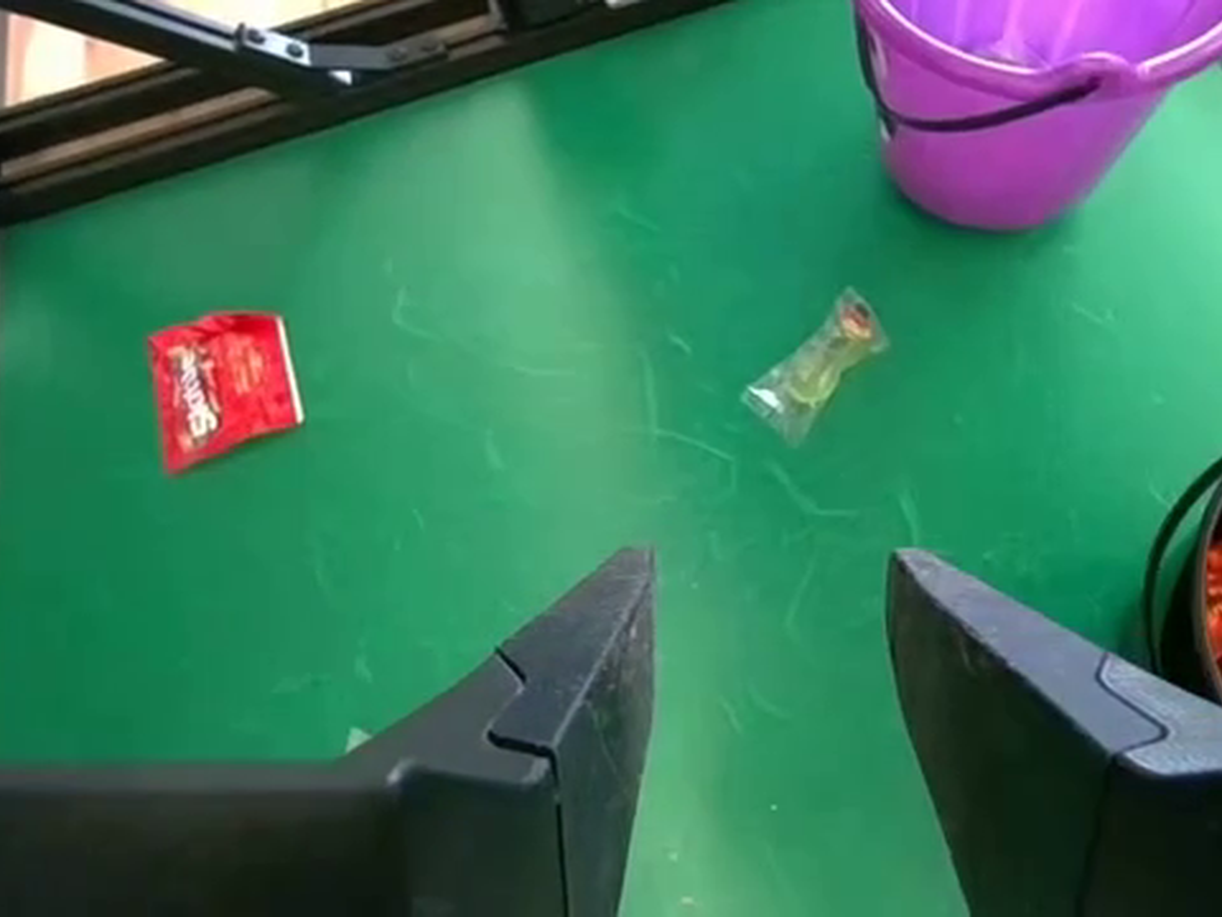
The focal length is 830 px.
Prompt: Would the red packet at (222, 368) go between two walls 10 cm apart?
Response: Yep

